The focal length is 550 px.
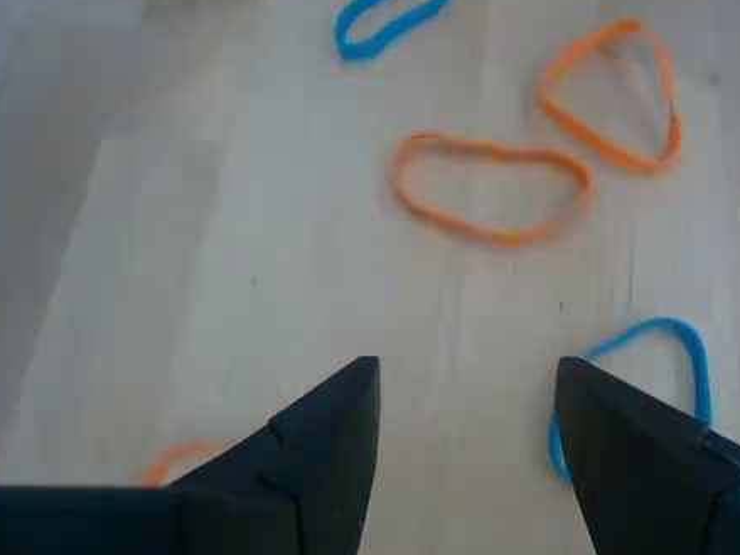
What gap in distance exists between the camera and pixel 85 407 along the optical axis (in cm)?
18.3

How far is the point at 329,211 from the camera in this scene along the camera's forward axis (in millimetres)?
199

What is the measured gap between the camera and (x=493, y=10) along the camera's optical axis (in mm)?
222

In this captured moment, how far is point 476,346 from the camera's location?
0.590 feet

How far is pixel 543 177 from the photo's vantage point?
197 mm

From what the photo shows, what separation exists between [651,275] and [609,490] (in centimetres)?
12.6

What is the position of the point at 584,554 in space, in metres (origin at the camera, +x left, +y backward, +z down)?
(-0.065, -0.158, 0.084)

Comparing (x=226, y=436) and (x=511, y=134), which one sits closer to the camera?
(x=226, y=436)

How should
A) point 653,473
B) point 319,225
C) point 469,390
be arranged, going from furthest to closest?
point 319,225
point 469,390
point 653,473

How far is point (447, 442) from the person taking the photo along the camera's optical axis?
0.171m

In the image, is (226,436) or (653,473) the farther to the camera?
(226,436)

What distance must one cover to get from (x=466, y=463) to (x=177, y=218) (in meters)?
0.131

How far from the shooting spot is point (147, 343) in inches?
7.41

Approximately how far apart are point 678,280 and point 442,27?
0.442ft

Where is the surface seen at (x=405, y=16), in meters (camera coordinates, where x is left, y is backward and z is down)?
(-0.015, -0.222, -0.106)

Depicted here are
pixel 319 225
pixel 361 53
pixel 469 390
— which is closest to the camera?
pixel 469 390

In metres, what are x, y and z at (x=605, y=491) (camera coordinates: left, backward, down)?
(-0.036, -0.080, 0.033)

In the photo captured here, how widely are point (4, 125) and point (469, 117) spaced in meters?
0.177

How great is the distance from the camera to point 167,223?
20.1 centimetres

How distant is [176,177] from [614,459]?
180 mm

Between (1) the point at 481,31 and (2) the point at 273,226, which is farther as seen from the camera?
(1) the point at 481,31

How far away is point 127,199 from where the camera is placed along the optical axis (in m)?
0.205

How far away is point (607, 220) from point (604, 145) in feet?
0.097
